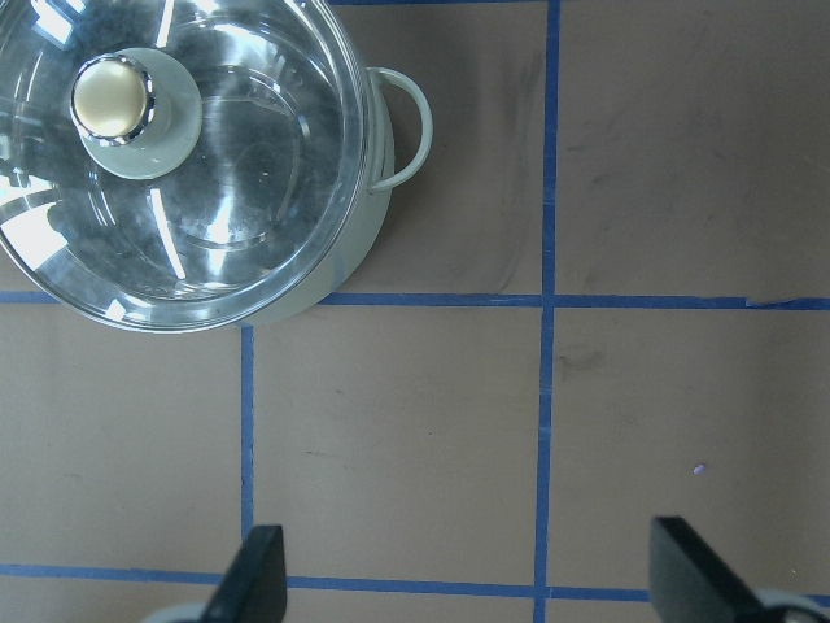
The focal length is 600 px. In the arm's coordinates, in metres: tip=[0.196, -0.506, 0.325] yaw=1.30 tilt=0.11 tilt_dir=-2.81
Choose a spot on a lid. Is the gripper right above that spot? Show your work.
Lid: at (247, 195)
Where the gripper would land: (460, 382)
Error right in the image ~ -0.151 m
Error up in the image ~ 0.144 m
Image right, in the arm's axes = (cos(yaw), sin(yaw)) = (cos(1.30), sin(1.30)) = (0.267, 0.964)
Image up, in the arm's axes = (-sin(yaw), cos(yaw)) = (-0.964, 0.267)
Move = error right * image right + error up * image up = -0.151 * (0.267, 0.964) + 0.144 * (-0.964, 0.267) = (-0.179, -0.107) m
New position = tip + move = (0.196, -0.506) + (-0.179, -0.107) = (0.017, -0.613) m
Length of the move = sqrt((-0.179)**2 + (-0.107)**2) = 0.209 m
Lined up (within 0.02 m)? 0.209 >= 0.02, so no
